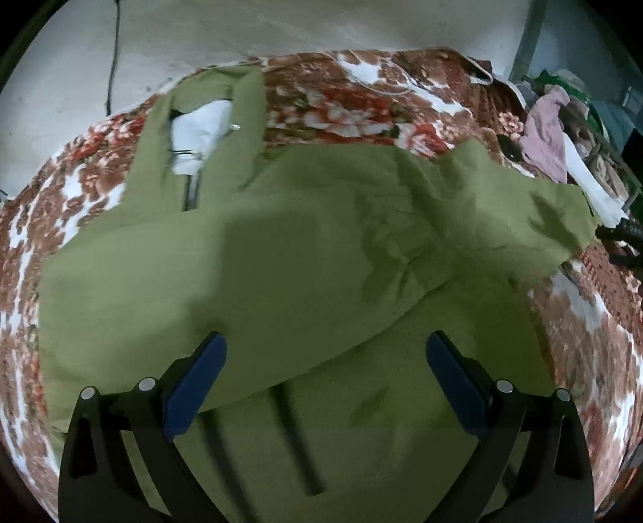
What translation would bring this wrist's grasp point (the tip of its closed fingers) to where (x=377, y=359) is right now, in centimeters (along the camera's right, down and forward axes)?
(4.5, 4.5, 6.9)

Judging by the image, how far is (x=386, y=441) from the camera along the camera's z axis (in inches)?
6.39

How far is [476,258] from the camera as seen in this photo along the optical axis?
0.244 meters

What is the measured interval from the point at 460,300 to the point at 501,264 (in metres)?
0.078

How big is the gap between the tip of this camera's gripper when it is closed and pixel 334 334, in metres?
0.085

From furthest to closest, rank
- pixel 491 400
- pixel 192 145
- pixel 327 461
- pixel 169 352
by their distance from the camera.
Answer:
pixel 192 145 > pixel 169 352 > pixel 327 461 > pixel 491 400

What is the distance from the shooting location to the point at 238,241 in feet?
0.839

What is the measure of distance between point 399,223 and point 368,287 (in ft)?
0.291

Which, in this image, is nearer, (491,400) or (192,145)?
(491,400)

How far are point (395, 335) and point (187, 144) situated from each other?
1.305 ft

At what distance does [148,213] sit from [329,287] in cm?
26.8

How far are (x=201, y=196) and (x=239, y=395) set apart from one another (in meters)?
0.246

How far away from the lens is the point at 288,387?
188mm

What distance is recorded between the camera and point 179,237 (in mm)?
254

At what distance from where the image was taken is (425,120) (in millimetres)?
431

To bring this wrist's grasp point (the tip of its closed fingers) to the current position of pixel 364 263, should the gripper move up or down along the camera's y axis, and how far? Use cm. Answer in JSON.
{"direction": "up", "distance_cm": 3.7}

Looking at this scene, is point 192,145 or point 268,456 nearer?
point 268,456

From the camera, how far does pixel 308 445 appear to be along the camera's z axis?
16.3cm

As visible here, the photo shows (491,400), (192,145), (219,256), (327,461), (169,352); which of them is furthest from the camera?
(192,145)

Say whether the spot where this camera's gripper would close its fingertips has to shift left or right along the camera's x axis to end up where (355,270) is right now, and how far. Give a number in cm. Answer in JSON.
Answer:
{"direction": "right", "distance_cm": 2.9}

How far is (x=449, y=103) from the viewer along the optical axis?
0.466 meters

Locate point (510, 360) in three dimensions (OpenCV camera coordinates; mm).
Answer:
(188, 96, 187)

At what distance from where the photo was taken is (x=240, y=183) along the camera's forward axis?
298 mm

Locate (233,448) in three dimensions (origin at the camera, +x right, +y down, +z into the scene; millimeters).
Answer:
(-77, 153, 156)

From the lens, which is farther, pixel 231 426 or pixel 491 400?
pixel 231 426

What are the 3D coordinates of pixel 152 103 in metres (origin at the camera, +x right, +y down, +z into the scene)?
(-0.428, -0.400, 0.396)

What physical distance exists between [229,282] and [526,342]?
32.1 centimetres
